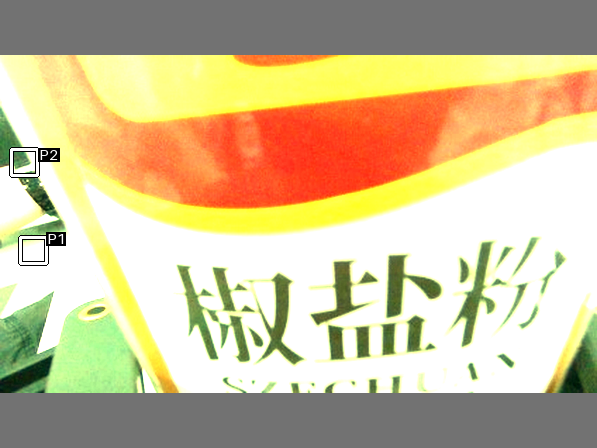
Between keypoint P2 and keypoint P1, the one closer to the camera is keypoint P2.
